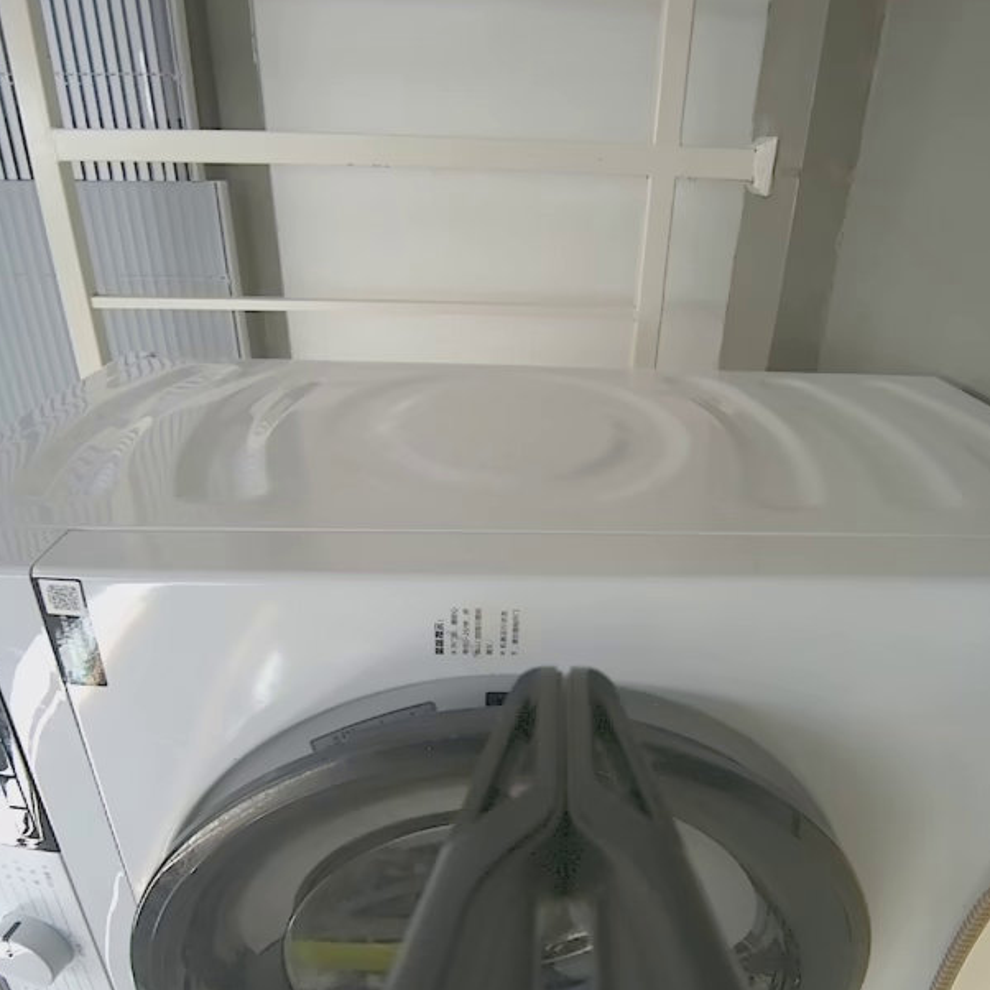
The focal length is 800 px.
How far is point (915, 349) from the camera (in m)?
0.854
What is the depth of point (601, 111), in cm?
105.1
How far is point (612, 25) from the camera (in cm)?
100.8
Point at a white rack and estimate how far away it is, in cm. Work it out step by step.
Pixel: (661, 160)
Edges: (33, 172), (772, 172)
Span in pixels = 772 - 33 = 739 px
Physical span: about 89.1 cm
Depth = focal length * physical span / span in pixels = 800 * 89.1 / 739 = 96.5 cm
